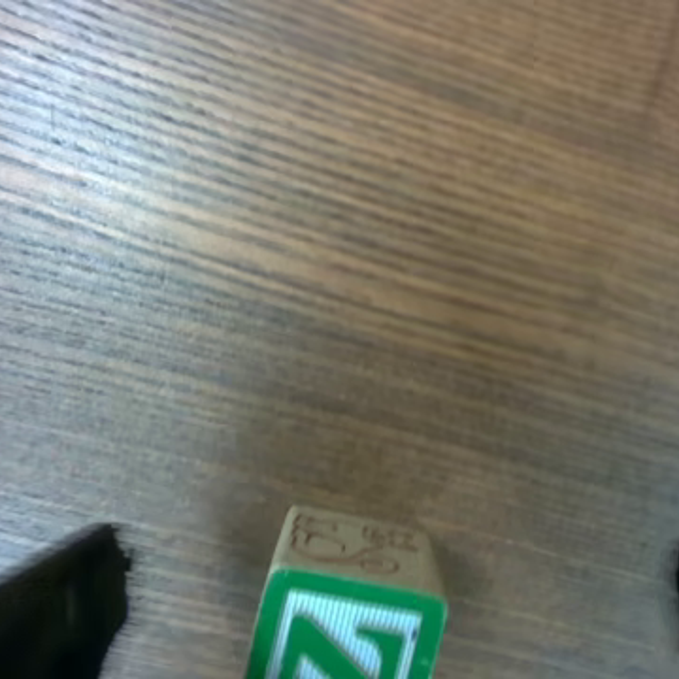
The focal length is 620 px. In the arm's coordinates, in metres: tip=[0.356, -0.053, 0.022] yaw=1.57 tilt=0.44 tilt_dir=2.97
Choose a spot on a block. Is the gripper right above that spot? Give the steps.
Block: pixel (351, 613)
Spot straight below the gripper: (398, 497)
Gap right in the picture ~ -0.009 m
Gap up in the picture ~ -0.010 m
Picture right, in the arm's axes = (cos(yaw), sin(yaw)) = (cos(1.57), sin(1.57)) = (0.001, 1.000)
Picture up, in the arm's axes = (-sin(yaw), cos(yaw)) = (-1.000, 0.001)
Move = gap right * picture right + gap up * picture up = -0.009 * (0.001, 1.000) + (-0.010) * (-1.000, 0.001) = (0.010, -0.009) m
Goal = tip + move = (0.356, -0.053) + (0.010, -0.009) = (0.366, -0.062) m
Length of the move = sqrt(0.010**2 + (-0.009)**2) = 0.013 m
Lined up (within 0.02 m)? 0.013 < 0.02, so yes
